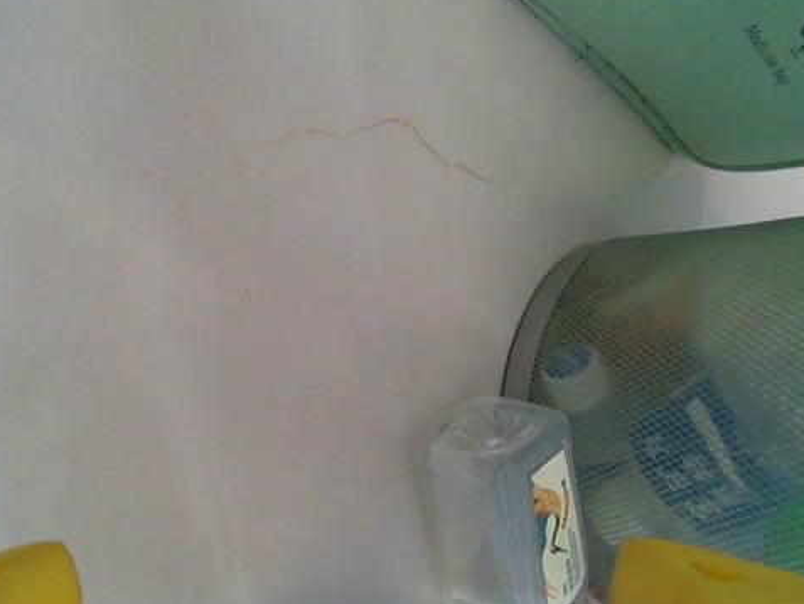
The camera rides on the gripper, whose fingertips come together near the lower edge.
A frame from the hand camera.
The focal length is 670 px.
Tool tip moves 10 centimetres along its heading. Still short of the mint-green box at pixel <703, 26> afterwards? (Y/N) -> Y
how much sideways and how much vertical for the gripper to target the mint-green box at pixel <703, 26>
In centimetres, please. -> Shift 18.1 centimetres right and 6.6 centimetres up.
